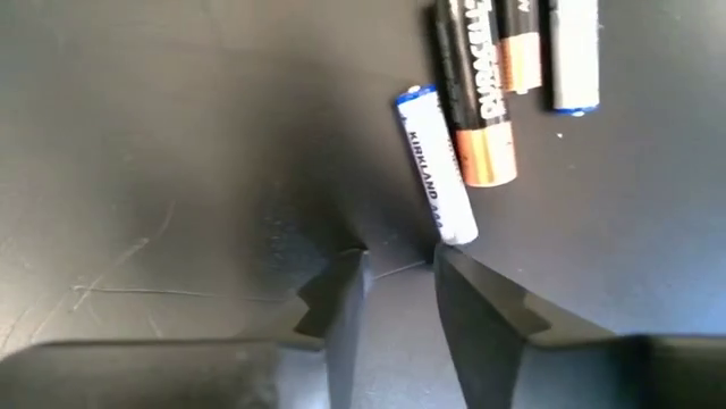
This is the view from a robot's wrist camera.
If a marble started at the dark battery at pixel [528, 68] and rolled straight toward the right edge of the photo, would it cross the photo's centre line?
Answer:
No.
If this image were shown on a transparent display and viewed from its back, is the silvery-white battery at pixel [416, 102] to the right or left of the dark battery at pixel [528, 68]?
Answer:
Right.
